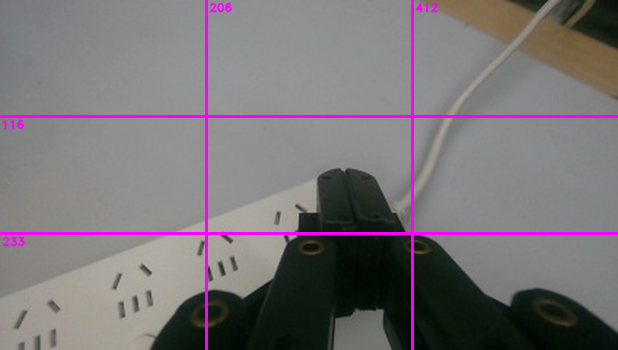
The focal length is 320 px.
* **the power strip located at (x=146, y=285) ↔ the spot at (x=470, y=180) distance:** 21.2 centimeters
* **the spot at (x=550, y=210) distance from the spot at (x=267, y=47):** 25.5 centimeters
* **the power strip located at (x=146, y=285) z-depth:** 15.8 centimeters
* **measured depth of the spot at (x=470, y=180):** 22.3 centimeters
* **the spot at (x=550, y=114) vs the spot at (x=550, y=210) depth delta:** 4.0 centimeters
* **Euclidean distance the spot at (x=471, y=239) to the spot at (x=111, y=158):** 25.3 centimeters
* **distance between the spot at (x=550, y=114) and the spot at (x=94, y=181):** 34.8 centimeters
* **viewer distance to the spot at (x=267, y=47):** 28.7 centimeters
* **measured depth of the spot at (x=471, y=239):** 20.2 centimeters
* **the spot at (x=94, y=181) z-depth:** 21.7 centimeters
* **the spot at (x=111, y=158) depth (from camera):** 22.6 centimeters
